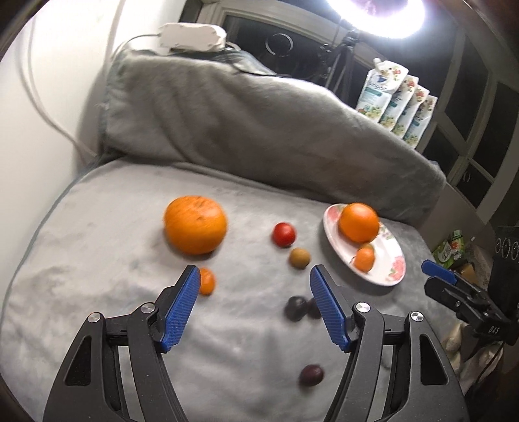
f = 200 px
### How wide should I open the fingers to get around the red tomato? Measure in m.
0.033m

### How much distance separates the camera from the red tomato? Measure in m.
0.262m

### What is the depth value of the white floral plate? Measure in m.
0.271m

